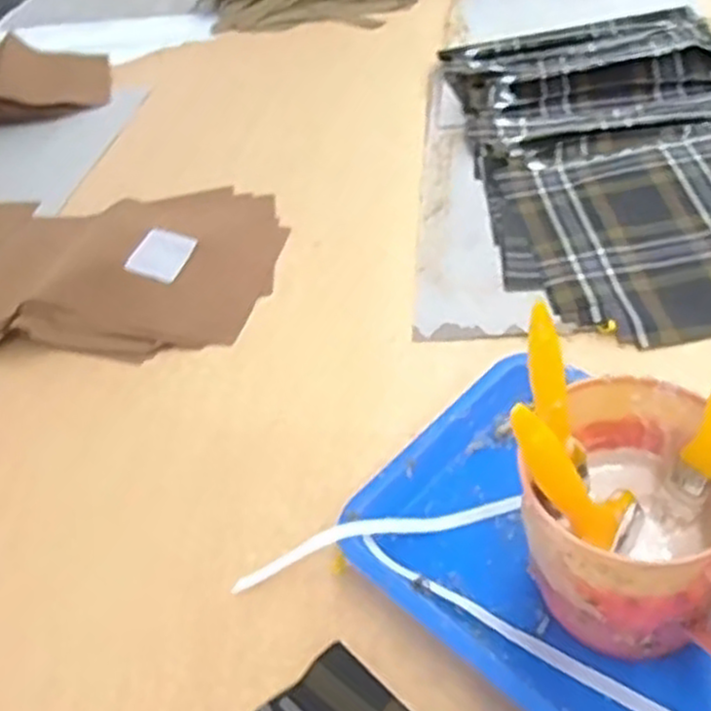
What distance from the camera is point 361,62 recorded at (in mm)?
1094

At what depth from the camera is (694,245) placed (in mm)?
698

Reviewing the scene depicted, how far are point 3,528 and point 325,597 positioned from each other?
248 millimetres

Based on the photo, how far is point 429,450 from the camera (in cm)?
56.5

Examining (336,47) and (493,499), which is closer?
(493,499)

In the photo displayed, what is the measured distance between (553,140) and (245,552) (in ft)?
1.797

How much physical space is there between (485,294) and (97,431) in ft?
1.152

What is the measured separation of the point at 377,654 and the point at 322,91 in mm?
784

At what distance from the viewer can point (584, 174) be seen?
0.794 m

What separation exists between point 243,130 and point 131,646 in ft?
2.190

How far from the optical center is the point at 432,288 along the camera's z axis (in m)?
0.731

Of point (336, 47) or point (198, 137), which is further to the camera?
point (336, 47)

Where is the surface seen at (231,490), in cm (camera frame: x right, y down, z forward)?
(-9.2, 10.0, 59.9)

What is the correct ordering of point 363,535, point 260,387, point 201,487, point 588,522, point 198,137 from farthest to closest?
point 198,137 > point 260,387 > point 201,487 > point 363,535 > point 588,522

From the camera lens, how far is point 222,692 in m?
0.493

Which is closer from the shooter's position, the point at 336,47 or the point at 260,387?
the point at 260,387

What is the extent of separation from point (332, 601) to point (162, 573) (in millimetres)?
122

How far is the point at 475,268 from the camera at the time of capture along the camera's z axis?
739 millimetres

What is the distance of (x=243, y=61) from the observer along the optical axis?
1.135 metres

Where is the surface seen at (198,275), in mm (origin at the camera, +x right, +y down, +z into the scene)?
(-155, -80, 779)

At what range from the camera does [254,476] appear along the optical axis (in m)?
0.606

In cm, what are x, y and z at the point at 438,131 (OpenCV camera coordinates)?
(10.1, -27.3, 92.9)

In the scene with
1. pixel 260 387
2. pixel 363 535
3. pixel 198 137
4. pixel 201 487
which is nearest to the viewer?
pixel 363 535
